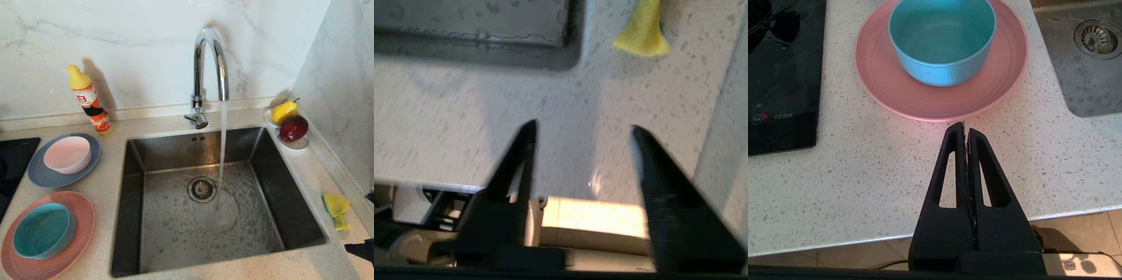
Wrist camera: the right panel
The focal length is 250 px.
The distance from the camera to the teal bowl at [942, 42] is 300 millimeters.
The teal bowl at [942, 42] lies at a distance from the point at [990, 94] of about 89 millimeters.
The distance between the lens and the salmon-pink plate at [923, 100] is 273 millimeters.
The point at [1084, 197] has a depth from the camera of 237 millimeters.
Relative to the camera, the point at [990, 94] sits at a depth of 269 millimeters.
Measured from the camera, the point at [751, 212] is 258 millimeters away.
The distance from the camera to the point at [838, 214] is 250 millimeters.
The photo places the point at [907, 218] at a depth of 244 millimeters.
